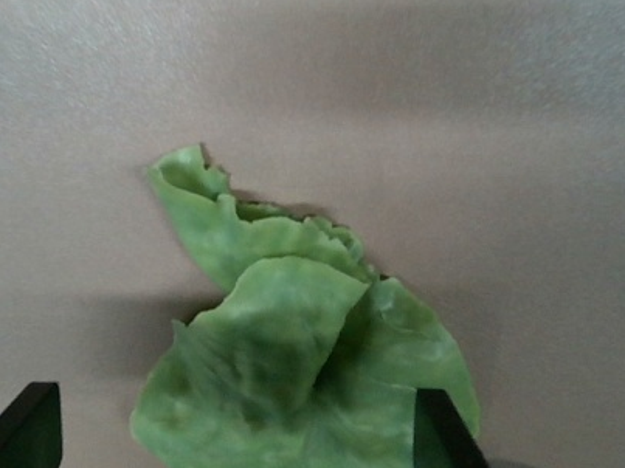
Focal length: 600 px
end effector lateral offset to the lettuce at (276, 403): right: 1cm
